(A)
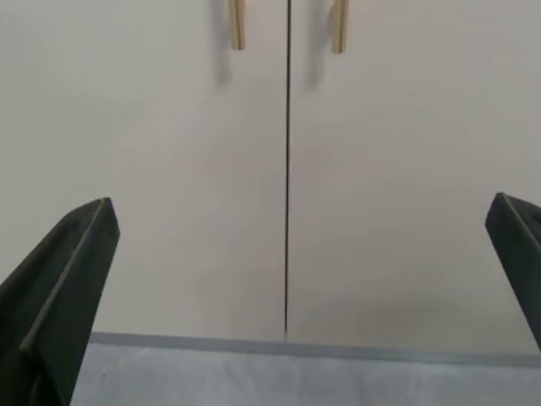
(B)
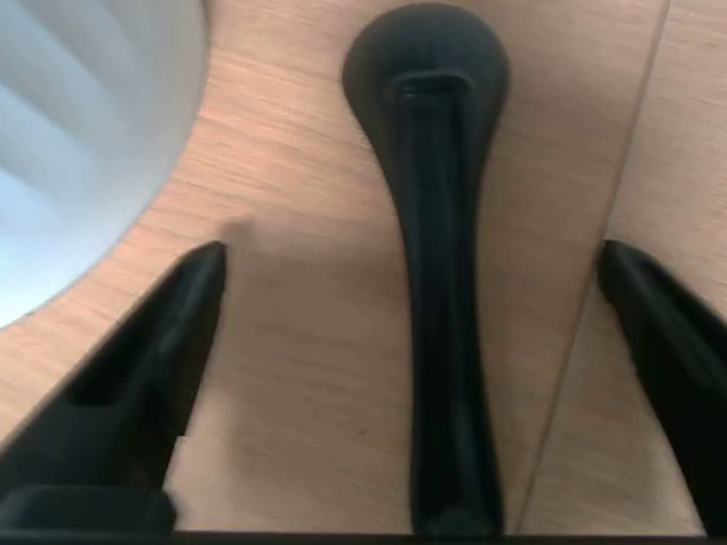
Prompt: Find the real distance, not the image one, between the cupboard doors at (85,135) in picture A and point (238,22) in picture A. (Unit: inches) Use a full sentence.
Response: In the real scene, the cupboard doors at (85,135) in picture A and point (238,22) in picture A are separated by 7.3 inches, point to point.

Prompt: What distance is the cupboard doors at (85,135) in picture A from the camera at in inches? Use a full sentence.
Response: The range from the camera to the cupboard doors at (85,135) in picture A is 18.1 inches.

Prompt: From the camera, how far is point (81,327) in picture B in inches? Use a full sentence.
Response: The z-distance from the camera to point (81,327) in picture B is 5.5 inches.

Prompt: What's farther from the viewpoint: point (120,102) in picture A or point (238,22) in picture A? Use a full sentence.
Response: Between point (120,102) in picture A and point (238,22) in picture A, the object deeper in the scene is point (120,102) in picture A.

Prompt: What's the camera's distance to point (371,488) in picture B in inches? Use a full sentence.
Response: The camera sees point (371,488) in picture B at a depth of 4.9 inches.

